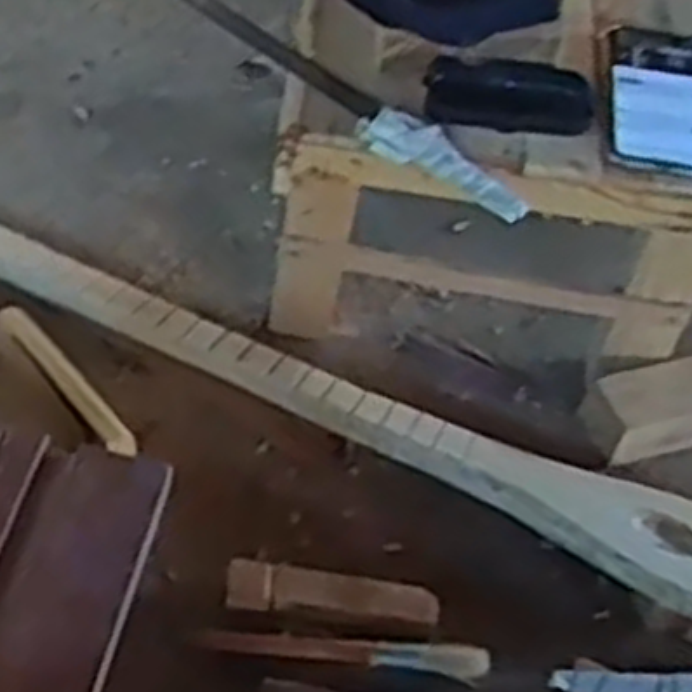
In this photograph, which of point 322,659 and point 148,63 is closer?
point 322,659

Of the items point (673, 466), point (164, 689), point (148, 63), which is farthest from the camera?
point (148, 63)

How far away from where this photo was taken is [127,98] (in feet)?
4.04

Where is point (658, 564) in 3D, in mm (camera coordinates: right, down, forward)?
(205, 143, 913)

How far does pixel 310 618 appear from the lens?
2.820 feet

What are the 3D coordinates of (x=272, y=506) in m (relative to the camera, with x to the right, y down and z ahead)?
(-0.053, 0.113, 0.935)

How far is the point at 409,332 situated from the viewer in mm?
1074

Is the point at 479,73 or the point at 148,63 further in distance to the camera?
the point at 148,63

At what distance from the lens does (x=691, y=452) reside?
40.58 inches

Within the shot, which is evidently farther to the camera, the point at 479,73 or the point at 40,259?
the point at 40,259

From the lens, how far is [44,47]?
1242 millimetres

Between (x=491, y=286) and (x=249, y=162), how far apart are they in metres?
0.30

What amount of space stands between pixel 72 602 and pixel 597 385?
0.48m

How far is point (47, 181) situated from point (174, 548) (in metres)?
0.38

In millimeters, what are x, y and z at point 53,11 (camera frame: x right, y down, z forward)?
(-299, -342, 1285)

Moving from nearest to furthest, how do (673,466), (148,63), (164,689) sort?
(164,689)
(673,466)
(148,63)

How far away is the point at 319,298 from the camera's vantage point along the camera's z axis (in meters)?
1.02

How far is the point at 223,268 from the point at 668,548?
1.351 ft

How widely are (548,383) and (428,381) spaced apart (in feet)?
0.32

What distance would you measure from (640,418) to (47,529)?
48.3 cm

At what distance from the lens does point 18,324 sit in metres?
0.87

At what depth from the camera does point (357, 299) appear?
3.561ft

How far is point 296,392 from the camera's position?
0.97 m
